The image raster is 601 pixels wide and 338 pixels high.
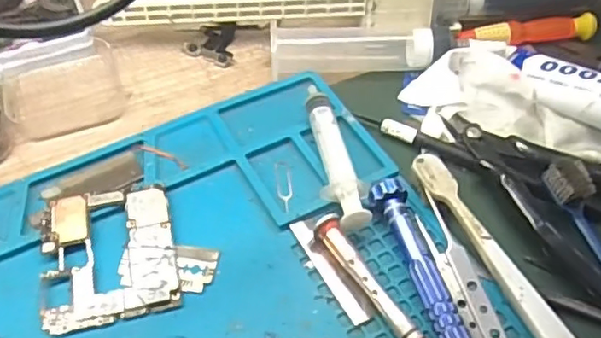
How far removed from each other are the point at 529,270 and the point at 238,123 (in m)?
0.16

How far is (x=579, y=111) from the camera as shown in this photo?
310mm

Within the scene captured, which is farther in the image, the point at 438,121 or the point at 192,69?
the point at 192,69

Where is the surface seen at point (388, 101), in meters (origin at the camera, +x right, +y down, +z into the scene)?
(0.050, -0.039, 0.336)

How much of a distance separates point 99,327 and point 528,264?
192 millimetres

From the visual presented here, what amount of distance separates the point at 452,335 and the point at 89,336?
5.83 inches

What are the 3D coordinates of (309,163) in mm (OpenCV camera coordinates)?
(5, -3, 304)

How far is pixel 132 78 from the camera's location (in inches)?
13.92

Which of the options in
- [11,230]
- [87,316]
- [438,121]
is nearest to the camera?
[87,316]

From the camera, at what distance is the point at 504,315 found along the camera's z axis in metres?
0.25

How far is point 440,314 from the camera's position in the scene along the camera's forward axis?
0.786ft

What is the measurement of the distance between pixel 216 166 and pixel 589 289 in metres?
0.18

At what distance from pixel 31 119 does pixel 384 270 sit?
0.690 ft

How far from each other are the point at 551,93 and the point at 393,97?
0.08 metres

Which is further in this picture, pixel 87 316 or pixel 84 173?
pixel 84 173

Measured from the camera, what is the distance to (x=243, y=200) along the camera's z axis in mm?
289

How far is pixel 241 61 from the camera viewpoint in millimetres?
365

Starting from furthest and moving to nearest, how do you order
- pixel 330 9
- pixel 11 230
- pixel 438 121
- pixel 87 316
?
pixel 330 9, pixel 438 121, pixel 11 230, pixel 87 316

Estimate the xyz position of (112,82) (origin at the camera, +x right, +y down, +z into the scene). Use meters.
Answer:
(-0.112, -0.051, 0.350)

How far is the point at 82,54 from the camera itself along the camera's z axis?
363 millimetres

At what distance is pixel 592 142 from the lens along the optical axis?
12.36 inches

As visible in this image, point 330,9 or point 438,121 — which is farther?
point 330,9

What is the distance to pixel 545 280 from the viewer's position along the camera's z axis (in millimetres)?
265
